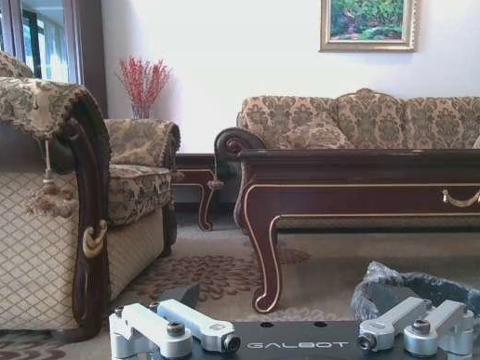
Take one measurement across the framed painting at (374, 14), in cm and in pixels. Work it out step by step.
Real size ≈ 77.7 cm
Endpoints: (322, 14), (417, 14)
Size in the image = 417 - 322 = 95 px
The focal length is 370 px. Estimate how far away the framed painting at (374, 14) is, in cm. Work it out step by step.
Distance from the camera = focal length × real size / size in the image = 370 × 77.7 / 95 = 302.6 cm
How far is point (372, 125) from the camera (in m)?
2.808
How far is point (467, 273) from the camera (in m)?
1.513
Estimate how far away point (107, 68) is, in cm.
303.8
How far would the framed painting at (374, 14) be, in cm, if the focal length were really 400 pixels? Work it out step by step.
Distance from the camera = focal length × real size / size in the image = 400 × 77.7 / 95 = 327.2 cm
